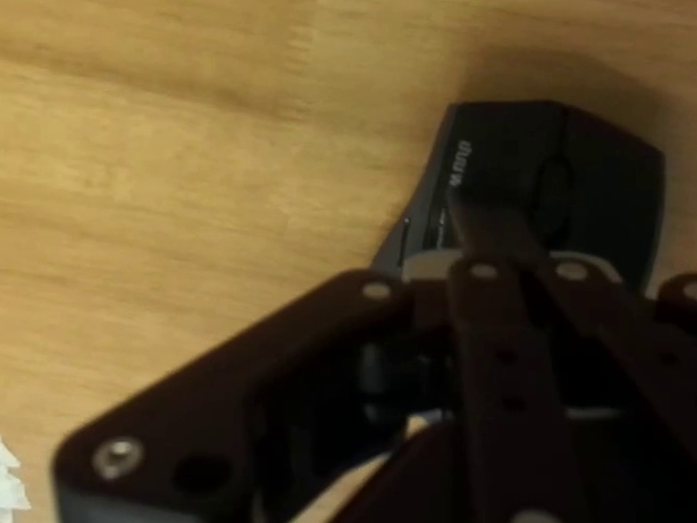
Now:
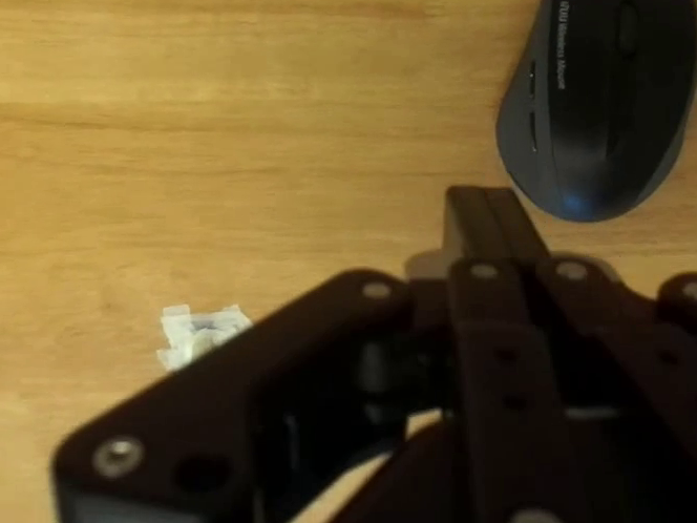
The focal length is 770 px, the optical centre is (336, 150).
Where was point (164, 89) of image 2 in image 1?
out of view
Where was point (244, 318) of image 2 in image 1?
[7, 454]
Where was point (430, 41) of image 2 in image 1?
[284, 153]
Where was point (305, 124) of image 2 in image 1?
[104, 228]
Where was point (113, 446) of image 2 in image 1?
on the gripper
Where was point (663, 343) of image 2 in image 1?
on the gripper
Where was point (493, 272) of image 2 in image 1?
on the gripper
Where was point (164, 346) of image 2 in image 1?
out of view
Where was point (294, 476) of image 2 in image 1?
on the gripper
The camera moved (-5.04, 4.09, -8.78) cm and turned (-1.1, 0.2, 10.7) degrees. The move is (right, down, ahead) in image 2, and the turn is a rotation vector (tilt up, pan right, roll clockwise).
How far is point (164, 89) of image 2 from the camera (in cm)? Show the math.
In image 1: out of view, so can't triangulate
Depth by eye ≈ 30.3 cm
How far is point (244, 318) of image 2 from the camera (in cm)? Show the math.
In image 1: (7, 454)
Lens distortion: small
Without the rotation = (7, 454) rotated by (1.1, -0.2, -10.7) degrees = (67, 493)
Disparity in x = 67 - 244 = -177 px
Pixels from centre = 67 - 336 = -269 px
Depth = (focal length × move right - pixels from centre × move ahead) / disparity = (770 × (-5.04) - (-269) × (-8.78)) / (-177) = (-3880.8 - 2361.82) / (-177) = -6242.62 / (-177) = 35.3 cm
